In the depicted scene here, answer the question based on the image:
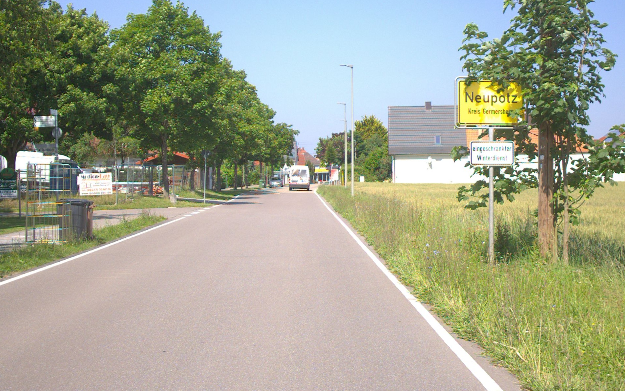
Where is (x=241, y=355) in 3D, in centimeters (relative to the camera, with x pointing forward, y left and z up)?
(963, 61, -136)

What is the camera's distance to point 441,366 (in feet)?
29.9

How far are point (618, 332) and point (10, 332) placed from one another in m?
5.79

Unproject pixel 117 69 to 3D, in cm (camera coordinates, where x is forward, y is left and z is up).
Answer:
(5363, 928, 598)

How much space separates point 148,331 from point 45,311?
206 cm

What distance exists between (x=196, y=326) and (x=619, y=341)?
170 inches

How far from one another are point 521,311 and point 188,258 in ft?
39.2

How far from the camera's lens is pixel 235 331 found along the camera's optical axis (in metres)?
11.1

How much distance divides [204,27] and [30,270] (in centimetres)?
4023

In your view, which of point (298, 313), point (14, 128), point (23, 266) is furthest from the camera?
point (14, 128)

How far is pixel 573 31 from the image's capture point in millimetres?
14452

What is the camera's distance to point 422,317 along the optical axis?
12.2 metres

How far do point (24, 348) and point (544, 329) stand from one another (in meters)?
4.65

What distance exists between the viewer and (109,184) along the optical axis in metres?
52.2

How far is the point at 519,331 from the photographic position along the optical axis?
10.0 metres

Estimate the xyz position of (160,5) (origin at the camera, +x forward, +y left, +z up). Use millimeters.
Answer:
(59498, 8026, 9992)

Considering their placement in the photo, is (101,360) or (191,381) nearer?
(191,381)

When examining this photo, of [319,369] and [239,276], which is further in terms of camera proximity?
[239,276]

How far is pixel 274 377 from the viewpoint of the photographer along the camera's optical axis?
8.54m

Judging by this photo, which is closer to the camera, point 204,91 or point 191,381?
point 191,381

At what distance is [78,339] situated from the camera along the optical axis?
1050cm

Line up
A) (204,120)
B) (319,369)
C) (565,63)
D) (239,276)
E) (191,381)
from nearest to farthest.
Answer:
(191,381) < (319,369) < (565,63) < (239,276) < (204,120)

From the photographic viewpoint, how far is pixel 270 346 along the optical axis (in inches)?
398
